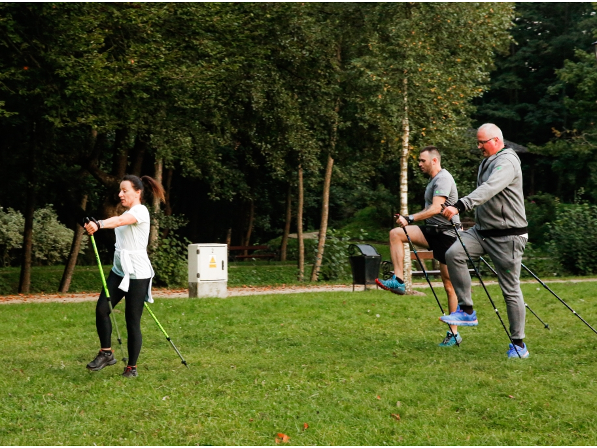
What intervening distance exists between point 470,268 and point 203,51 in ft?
35.4

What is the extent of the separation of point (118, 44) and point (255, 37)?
13.5 feet

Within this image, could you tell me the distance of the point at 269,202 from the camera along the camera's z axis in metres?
37.9

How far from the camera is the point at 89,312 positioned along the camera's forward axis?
12714 millimetres

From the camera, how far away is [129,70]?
50.7 feet

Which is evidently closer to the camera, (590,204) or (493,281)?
(493,281)

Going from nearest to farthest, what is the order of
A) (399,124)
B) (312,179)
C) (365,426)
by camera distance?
(365,426), (399,124), (312,179)

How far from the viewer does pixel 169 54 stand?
16056mm

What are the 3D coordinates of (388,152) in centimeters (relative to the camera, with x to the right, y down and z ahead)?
(270, -216, 2290)

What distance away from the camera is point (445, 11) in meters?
15.8

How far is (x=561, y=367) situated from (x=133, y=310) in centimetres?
414

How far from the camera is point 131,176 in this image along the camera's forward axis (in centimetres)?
759

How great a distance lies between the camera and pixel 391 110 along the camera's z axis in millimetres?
15532

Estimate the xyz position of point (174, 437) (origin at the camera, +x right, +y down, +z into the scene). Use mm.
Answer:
(-841, 1442, 5157)

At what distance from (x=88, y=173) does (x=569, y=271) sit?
15800 millimetres

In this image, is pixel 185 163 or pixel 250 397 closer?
pixel 250 397

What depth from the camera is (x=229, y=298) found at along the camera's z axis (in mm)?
14841

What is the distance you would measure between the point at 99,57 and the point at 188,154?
13.9 feet

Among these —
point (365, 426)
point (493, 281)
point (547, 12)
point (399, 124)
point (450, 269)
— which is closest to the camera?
point (365, 426)

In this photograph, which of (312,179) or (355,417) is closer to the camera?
(355,417)

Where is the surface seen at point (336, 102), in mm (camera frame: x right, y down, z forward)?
(1047, -3358, 21087)

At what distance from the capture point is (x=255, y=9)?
1818 centimetres

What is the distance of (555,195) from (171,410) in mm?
41295
